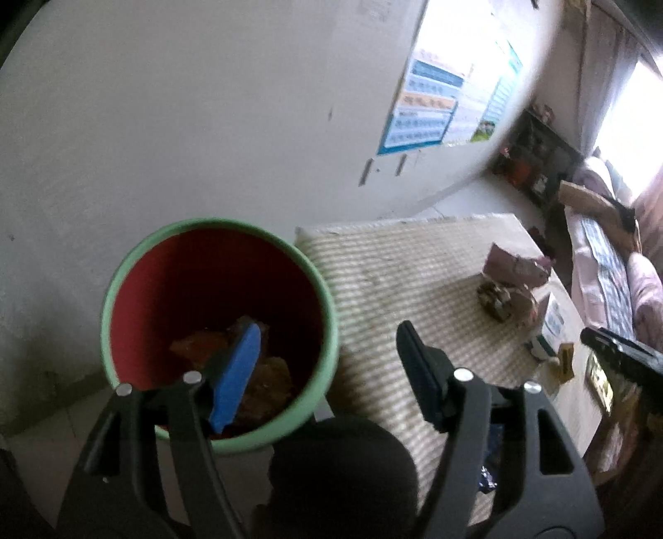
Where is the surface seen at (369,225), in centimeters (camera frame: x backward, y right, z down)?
(-36.1, 5.6, -5.0)

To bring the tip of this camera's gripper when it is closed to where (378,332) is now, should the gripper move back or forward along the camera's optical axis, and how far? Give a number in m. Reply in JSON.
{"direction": "forward", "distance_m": 0.129}

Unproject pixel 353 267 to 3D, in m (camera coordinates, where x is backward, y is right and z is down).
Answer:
(-0.308, 0.028, 0.008)

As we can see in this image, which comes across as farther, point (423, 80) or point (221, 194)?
point (423, 80)

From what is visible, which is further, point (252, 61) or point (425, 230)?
point (425, 230)

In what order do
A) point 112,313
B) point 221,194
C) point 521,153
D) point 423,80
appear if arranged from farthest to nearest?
point 521,153
point 423,80
point 221,194
point 112,313

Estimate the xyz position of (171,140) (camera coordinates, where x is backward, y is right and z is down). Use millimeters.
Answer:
(-273, -218, -165)

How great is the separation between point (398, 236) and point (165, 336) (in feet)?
1.197

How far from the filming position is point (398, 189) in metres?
0.882

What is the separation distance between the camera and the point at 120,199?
0.269 m

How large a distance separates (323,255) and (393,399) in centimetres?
18.2

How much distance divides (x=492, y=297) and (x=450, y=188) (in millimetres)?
1250

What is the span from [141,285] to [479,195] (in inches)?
74.12

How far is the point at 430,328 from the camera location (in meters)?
0.275

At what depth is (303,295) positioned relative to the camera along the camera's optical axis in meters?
0.270

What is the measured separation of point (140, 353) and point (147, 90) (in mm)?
320

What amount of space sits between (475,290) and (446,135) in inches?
30.11

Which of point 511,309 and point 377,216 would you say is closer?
point 511,309

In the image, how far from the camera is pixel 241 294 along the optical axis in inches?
13.25

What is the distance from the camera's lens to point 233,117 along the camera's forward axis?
316mm

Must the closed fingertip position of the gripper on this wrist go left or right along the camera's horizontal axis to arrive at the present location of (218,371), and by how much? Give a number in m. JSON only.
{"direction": "left", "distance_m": 0.039}

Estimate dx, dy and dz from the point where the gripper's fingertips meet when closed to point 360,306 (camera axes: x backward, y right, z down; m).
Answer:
(-0.146, 0.034, 0.015)

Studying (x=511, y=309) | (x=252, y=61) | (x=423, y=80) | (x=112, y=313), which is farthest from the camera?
(x=423, y=80)

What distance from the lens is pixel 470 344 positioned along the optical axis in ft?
0.884

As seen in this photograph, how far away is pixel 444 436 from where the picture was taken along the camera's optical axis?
0.640 feet

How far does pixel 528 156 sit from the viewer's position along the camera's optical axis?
5.588 ft

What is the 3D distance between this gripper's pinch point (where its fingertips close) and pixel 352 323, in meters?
0.136
